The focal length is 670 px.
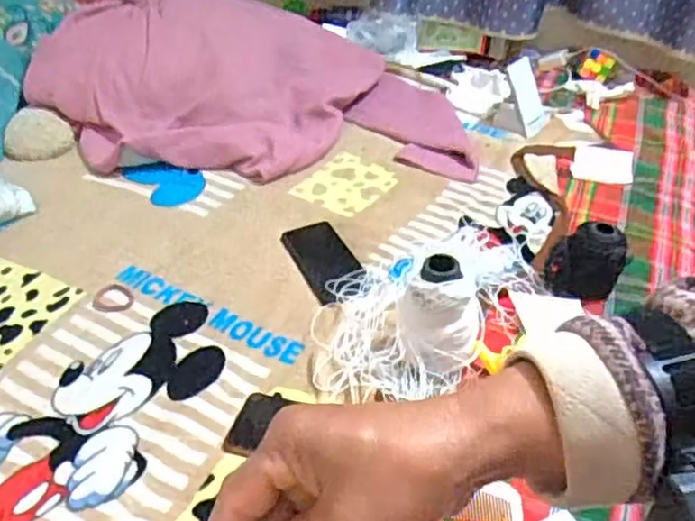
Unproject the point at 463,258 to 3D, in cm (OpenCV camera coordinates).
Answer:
(15.5, -0.3, 89.8)

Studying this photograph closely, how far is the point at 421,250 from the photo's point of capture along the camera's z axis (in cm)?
92.5

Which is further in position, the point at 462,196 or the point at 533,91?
the point at 533,91

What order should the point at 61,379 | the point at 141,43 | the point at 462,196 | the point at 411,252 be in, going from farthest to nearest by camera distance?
1. the point at 141,43
2. the point at 462,196
3. the point at 411,252
4. the point at 61,379

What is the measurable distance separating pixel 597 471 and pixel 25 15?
135.3cm

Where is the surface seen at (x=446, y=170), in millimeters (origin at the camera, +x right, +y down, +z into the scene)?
(162, -147, 1099)

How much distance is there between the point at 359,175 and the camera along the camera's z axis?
107.2 cm

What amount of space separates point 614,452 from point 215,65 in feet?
3.484

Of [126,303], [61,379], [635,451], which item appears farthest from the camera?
[126,303]

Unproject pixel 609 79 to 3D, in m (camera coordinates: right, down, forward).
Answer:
(0.530, -0.365, 1.370)

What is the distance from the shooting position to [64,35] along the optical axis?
1.245 m

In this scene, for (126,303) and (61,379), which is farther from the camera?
(126,303)

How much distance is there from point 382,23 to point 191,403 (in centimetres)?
102.0

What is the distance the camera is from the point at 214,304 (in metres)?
0.841

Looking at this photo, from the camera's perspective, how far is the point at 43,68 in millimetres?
1178

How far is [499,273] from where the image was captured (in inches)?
34.97

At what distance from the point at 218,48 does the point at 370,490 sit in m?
1.076

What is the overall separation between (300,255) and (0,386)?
15.52 inches

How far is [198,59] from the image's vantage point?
46.55 inches

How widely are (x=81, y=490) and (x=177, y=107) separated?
2.362ft

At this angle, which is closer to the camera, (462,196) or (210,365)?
(210,365)

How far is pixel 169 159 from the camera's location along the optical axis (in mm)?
1051

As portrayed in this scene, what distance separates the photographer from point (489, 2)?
1.361m
